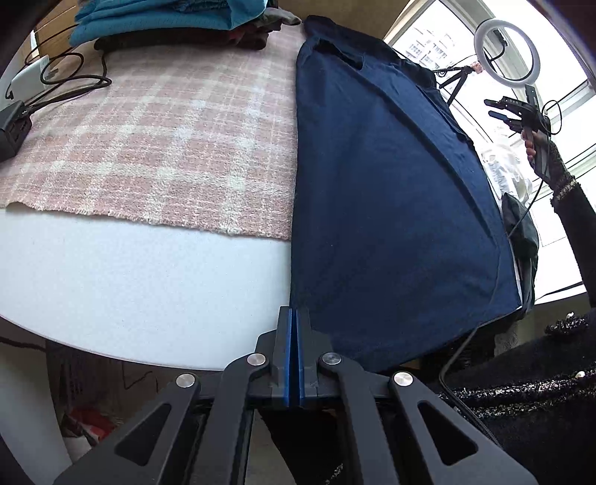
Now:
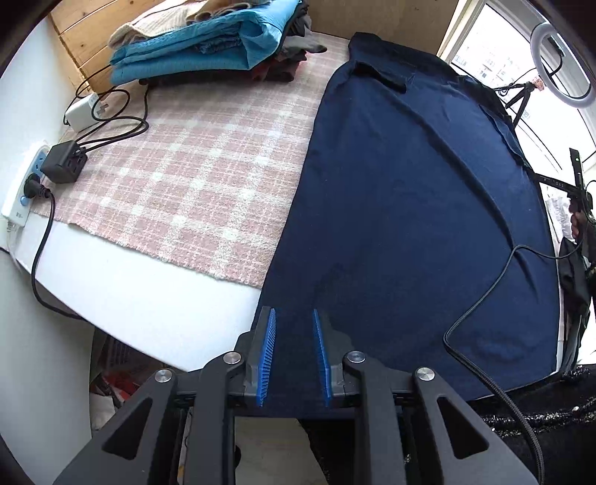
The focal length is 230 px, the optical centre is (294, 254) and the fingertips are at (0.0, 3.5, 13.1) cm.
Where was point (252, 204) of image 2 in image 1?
[254, 152]
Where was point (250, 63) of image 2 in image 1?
[233, 23]
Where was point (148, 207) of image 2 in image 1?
[119, 163]
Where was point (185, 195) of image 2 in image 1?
[169, 145]
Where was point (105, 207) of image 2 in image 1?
[58, 172]
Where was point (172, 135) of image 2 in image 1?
[141, 90]
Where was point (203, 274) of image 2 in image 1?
[212, 231]
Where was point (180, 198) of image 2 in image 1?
[163, 148]
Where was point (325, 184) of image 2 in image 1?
[322, 137]
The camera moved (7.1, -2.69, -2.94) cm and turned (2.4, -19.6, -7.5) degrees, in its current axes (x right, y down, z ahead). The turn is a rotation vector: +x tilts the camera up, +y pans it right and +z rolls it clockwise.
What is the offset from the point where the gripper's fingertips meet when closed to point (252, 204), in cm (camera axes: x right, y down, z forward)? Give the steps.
In image 1: (254, 152)
Lens distortion: small
Corrected for the turn = (254, 152) rotated by (-2.4, 19.6, 7.5) degrees = (346, 163)
Parallax in x = 346 − 252 = 94 px
Pixels from centre = 346 − 294 = 52 px
Depth = (focal length × move right − pixels from centre × move ahead) / parallax = (230 × 7.1 − 52 × (-2.94)) / 94 = (1633 − (-152.88)) / 94 = 1785.88 / 94 = 19.0 cm
Right of the camera ≈ -3.6 cm
Down from the camera ≈ -4.2 cm
Offset = (right, down, depth) − fingertips = (-3.6, -4.2, 19.0) − (0.0, 3.5, 13.1) = (-3.6, -7.7, 5.9) cm
Between the fingers? no
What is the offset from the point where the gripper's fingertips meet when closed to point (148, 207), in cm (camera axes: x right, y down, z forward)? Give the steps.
In image 1: (119, 163)
Lens distortion: noticeable, but triangulation still works here
Corrected for the turn = (119, 163) rotated by (-2.4, 19.6, 7.5) degrees = (232, 174)
Parallax in x = 232 − 148 = 84 px
Pixels from centre = 232 − 294 = -62 px
Depth = (focal length × move right − pixels from centre × move ahead) / parallax = (230 × 7.1 − (-62) × (-2.94)) / 84 = (1633 − 182.28) / 84 = 1450.72 / 84 = 17.3 cm
Right of the camera ≈ -13.2 cm
Down from the camera ≈ -4.2 cm
Offset = (right, down, depth) − fingertips = (-13.2, -4.2, 17.3) − (0.0, 3.5, 13.1) = (-13.2, -7.7, 4.2) cm
Between the fingers? no
